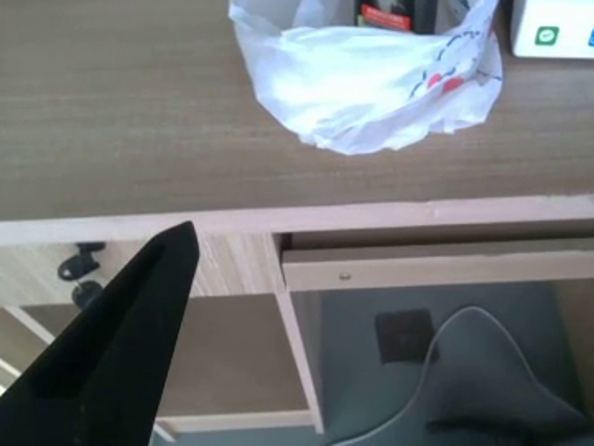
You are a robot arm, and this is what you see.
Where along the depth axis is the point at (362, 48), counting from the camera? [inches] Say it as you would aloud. fourteen inches
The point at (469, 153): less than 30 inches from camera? yep
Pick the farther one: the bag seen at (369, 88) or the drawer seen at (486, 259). the drawer
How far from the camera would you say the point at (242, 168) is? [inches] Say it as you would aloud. sixteen inches
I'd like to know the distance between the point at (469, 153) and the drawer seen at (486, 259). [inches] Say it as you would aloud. five inches
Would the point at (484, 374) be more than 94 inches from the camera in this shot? nope
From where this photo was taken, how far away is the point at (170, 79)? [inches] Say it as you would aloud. nineteen inches
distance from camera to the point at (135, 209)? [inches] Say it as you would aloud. sixteen inches
